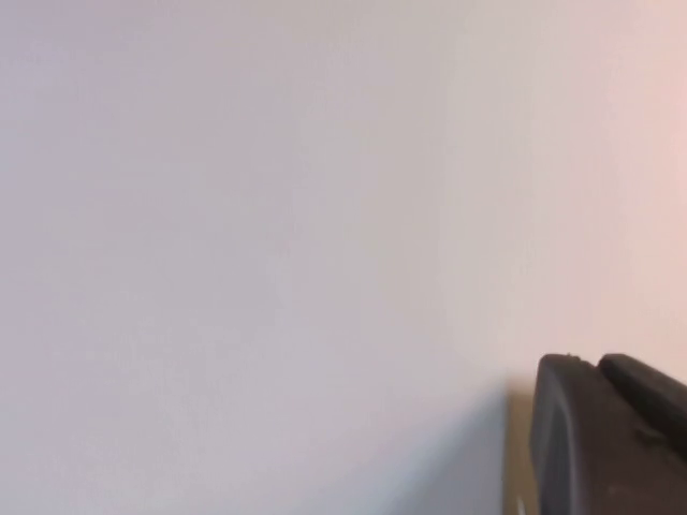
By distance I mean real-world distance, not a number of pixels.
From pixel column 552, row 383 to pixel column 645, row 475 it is 0.03 m.
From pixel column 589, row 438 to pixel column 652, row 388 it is 0.02 m.
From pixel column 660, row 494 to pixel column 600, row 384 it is 0.03 m.
